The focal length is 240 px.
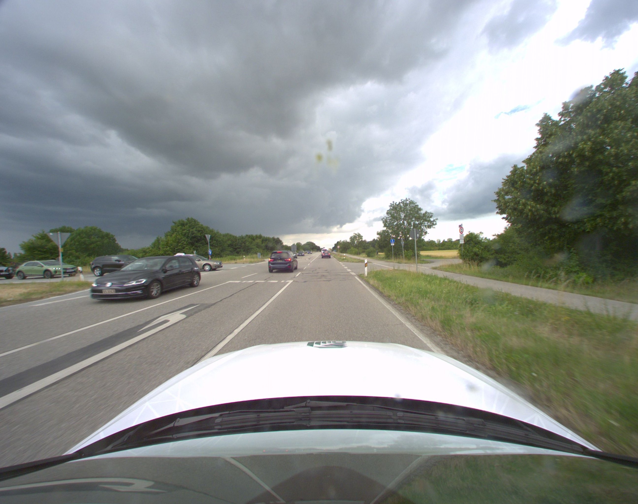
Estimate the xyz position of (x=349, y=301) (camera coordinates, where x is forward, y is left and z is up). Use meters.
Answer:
(7.25, -0.80, -1.52)

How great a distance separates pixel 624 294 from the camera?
769 cm

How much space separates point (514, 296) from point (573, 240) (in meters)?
8.60

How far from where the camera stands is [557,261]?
10507 mm

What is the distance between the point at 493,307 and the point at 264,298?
6.28 metres

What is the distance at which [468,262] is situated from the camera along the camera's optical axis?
19396 millimetres

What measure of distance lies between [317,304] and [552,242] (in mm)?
16232

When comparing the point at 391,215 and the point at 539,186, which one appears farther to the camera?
the point at 391,215

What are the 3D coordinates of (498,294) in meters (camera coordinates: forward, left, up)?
(6.45, -4.73, -1.17)

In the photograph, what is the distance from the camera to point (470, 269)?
16115 mm

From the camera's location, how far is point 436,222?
3344 centimetres

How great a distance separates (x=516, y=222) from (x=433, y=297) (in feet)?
33.2

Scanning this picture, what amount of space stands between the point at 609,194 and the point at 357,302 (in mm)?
10385

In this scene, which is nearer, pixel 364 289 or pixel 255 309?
pixel 255 309

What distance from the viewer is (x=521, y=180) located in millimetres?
10739

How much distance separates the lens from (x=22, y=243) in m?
36.3

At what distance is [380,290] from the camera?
28.9 ft

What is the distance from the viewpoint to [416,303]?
605cm

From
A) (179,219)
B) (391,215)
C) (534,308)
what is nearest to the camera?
(534,308)

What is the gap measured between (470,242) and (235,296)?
18707 mm

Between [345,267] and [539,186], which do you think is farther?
[345,267]

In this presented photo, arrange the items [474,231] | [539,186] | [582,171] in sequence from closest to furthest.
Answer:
[582,171], [539,186], [474,231]

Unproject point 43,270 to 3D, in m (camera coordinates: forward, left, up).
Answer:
(19.76, 23.20, -1.59)
